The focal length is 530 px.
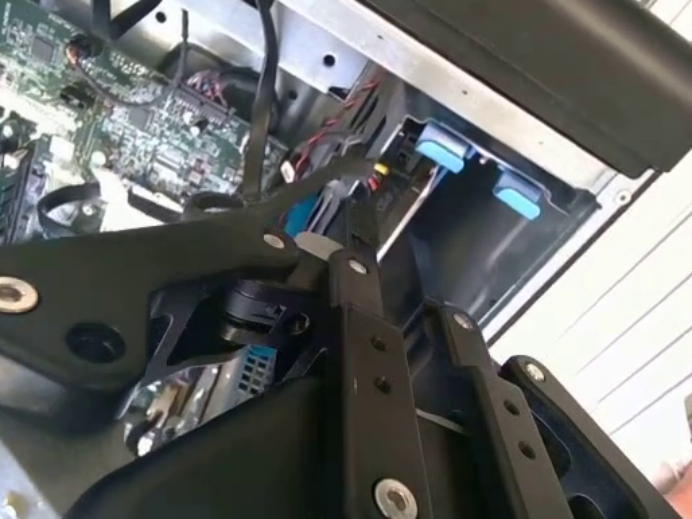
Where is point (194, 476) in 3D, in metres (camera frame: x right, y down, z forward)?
(-0.018, 0.026, 0.063)

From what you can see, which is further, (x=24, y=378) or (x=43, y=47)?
(x=43, y=47)

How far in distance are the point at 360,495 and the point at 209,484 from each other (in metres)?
0.018

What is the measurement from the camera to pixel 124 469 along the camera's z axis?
0.201 ft

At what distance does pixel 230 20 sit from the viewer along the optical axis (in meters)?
0.210

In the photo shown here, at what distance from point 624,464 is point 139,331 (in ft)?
0.282

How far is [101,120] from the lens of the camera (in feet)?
1.042

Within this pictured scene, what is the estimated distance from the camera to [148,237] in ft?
0.298

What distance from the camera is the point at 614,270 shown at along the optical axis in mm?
371

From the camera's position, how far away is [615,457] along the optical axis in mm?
95

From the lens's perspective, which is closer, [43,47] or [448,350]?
[448,350]

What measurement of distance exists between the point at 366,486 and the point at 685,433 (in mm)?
682

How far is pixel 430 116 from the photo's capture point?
171 mm

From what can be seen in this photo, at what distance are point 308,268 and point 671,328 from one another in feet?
1.251

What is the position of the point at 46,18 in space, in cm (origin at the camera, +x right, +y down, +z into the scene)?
(-16.1, -13.0, 29.0)

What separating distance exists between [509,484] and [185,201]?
30.4 cm

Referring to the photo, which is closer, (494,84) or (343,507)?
(343,507)

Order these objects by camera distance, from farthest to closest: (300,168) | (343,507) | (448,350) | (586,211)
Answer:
(300,168), (586,211), (448,350), (343,507)

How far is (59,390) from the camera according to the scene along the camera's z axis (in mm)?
63

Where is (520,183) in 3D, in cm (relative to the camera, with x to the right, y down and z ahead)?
(5.9, -2.6, 17.8)

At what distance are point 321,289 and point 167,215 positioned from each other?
0.126 m

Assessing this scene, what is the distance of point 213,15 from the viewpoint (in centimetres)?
21.0

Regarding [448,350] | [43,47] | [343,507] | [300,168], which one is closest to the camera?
[343,507]
